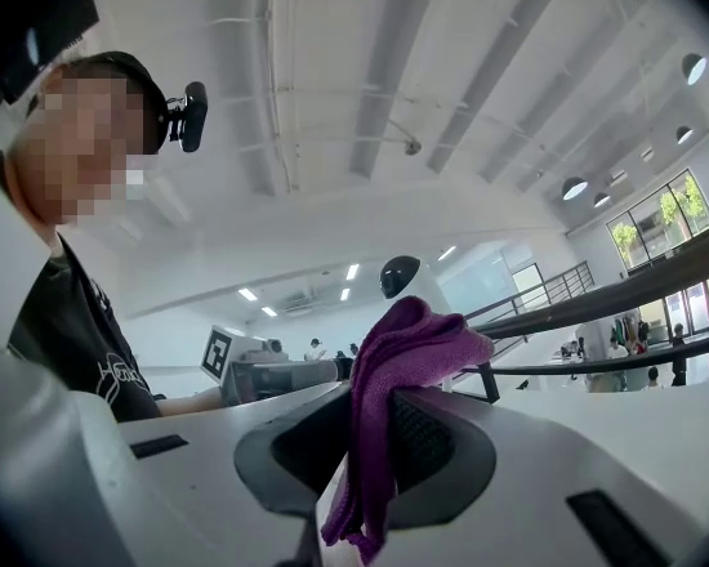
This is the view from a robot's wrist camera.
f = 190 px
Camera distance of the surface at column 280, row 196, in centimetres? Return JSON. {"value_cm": 274.1}
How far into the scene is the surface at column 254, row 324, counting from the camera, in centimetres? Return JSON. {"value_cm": 608.0}
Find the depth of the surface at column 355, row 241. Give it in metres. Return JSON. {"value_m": 2.875}
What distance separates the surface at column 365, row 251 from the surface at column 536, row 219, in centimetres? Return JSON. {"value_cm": 517.7}
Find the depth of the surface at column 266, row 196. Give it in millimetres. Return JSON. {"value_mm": 2752}
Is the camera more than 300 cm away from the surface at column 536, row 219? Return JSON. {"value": true}
